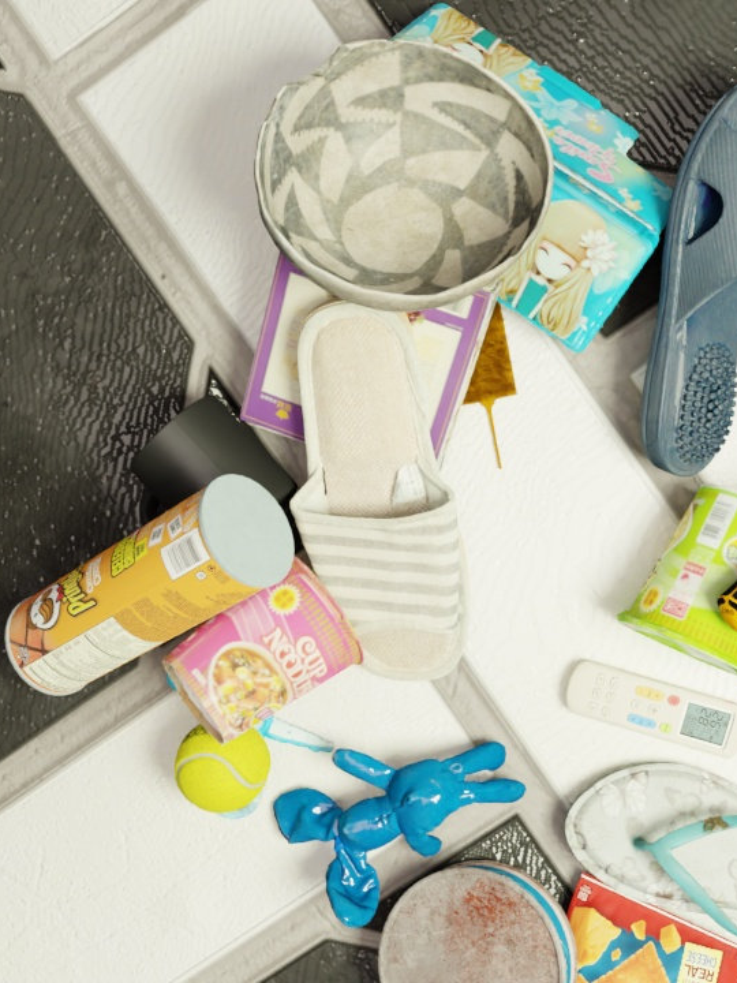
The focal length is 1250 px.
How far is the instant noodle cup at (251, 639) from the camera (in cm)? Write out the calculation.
Opposite edges: (187, 706), (336, 603)
Physical size ≈ 12.1 cm
Size in the image = √((336 - 187)² + (706 - 603)²) = 181 px
Distance = focal length × physical size / size in the image = 1250 × 12.1 / 181 = 83.6 cm
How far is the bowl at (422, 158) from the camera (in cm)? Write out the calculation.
Opposite edges: (253, 175), (552, 175)
Physical size ≈ 18.3 cm
Size in the image = 552 - 253 = 299 px
Distance = focal length × physical size / size in the image = 1250 × 18.3 / 299 = 76.5 cm
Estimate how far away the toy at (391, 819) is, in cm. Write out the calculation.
Opposite edges: (326, 894), (506, 751)
Physical size ≈ 15.8 cm
Size in the image = √((506 - 326)² + (894 - 751)²) = 230 px
Distance = focal length × physical size / size in the image = 1250 × 15.8 / 230 = 85.9 cm
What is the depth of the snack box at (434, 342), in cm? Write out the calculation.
Opposite edges: (258, 343), (471, 378)
Physical size ≈ 14.6 cm
Size in the image = √((471 - 258)² + (378 - 343)²) = 216 px
Distance = focal length × physical size / size in the image = 1250 × 14.6 / 216 = 84.5 cm
